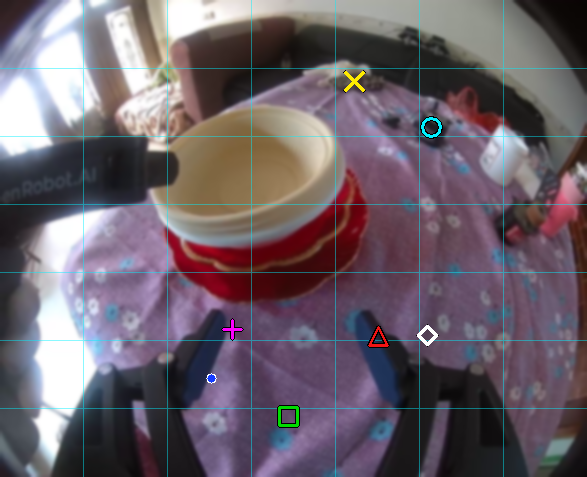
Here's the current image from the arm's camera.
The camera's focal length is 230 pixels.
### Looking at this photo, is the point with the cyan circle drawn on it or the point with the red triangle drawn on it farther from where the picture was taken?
The point with the cyan circle drawn on it

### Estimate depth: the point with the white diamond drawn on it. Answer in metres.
0.187 meters

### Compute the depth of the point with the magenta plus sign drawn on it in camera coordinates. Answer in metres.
0.196 meters

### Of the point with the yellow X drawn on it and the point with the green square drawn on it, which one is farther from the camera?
The point with the yellow X drawn on it

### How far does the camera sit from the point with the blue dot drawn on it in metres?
0.174 meters

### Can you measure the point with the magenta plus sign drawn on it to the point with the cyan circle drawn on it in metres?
0.446 meters

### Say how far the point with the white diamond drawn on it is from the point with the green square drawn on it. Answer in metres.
0.156 meters

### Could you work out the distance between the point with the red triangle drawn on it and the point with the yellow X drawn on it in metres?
0.603 meters

